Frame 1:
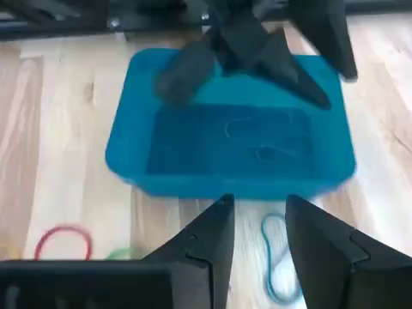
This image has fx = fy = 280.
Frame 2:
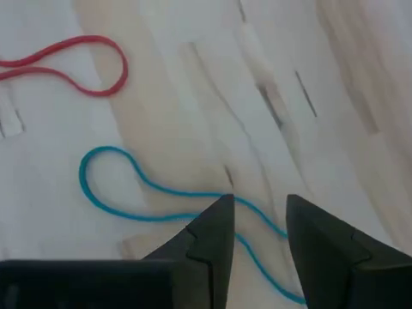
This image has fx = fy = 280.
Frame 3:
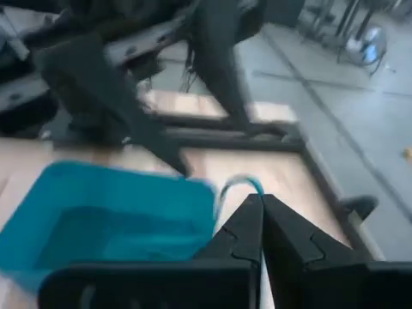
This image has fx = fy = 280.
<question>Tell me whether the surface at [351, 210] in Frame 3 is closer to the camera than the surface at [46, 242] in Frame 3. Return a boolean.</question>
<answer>False</answer>
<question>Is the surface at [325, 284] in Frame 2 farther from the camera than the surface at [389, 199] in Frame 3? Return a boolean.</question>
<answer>False</answer>
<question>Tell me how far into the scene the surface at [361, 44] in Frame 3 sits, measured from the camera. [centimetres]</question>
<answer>381.1</answer>
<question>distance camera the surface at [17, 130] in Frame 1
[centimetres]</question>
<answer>30.5</answer>
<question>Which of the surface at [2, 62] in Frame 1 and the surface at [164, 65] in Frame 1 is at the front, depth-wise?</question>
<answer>surface at [164, 65] in Frame 1</answer>
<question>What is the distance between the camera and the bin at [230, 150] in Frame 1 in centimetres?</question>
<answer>27.8</answer>
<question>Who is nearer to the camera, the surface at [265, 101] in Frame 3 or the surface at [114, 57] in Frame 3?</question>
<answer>surface at [114, 57] in Frame 3</answer>
